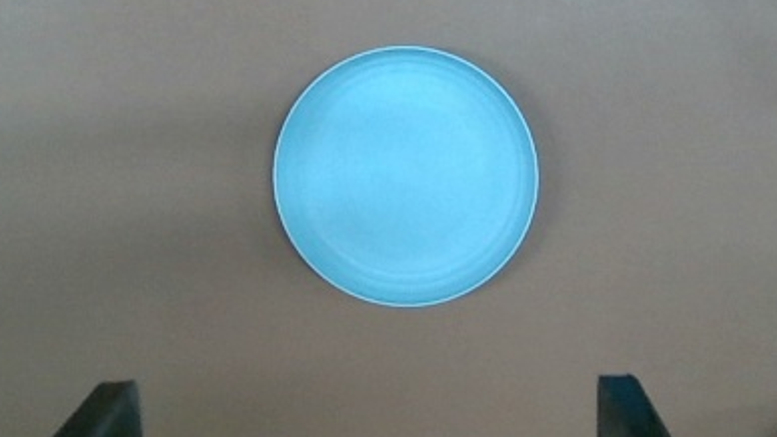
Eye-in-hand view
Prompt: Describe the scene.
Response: A round, light blue plate lies on a plain grayish-brown surface. Two dark gripper fingertips poke in at the bottom edge, one on the left and one on the right.

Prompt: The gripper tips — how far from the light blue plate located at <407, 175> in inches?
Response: 17.0

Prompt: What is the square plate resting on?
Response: The plate is round, not square, and it rests on a plain grayish-brown surface.

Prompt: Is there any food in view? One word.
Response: No

